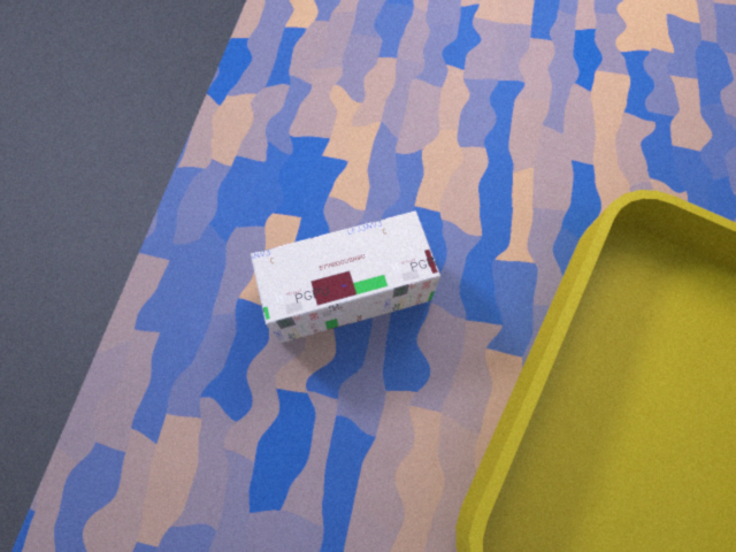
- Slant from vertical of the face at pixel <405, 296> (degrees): 0
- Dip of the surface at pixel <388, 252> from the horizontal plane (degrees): 0
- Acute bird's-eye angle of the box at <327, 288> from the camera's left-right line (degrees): 16
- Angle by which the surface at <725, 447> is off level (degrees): 0
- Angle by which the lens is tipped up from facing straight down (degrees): 22
